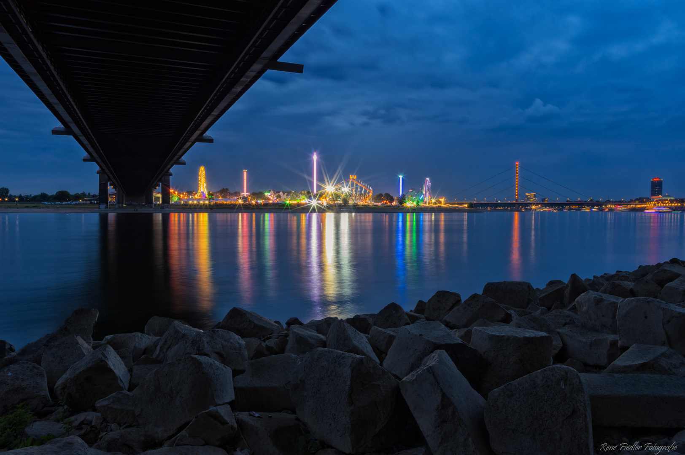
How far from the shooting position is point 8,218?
64938 millimetres

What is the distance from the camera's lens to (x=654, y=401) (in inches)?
117

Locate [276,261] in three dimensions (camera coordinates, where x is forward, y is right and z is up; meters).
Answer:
(18.09, -2.84, -1.47)

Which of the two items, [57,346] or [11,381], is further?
[57,346]

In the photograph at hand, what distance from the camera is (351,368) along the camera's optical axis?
3021 millimetres

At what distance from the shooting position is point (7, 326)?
8.32 meters

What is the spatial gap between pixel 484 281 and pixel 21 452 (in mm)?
13955

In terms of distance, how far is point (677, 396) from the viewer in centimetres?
297

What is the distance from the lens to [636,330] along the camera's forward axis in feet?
13.3

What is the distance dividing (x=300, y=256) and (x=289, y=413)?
53.9 ft

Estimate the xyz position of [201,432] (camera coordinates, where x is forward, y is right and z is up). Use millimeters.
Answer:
(2975, -992, -1442)

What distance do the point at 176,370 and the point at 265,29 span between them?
33.0ft

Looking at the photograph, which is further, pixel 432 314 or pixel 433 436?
pixel 432 314

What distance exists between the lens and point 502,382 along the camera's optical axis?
11.6 ft

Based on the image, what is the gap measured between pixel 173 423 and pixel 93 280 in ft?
39.6

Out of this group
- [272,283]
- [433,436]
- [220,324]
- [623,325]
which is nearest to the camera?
[433,436]

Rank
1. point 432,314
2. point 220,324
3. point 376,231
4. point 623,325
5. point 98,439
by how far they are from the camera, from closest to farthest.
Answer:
point 98,439 < point 623,325 < point 220,324 < point 432,314 < point 376,231

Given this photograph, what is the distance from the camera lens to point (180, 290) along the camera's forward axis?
39.3 feet

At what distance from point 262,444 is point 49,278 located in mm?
13999

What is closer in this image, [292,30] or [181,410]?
[181,410]

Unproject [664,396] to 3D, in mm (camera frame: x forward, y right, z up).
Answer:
(2967, 2258, -1187)

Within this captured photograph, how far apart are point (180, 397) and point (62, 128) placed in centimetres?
3423

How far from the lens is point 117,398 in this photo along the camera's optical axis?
141 inches
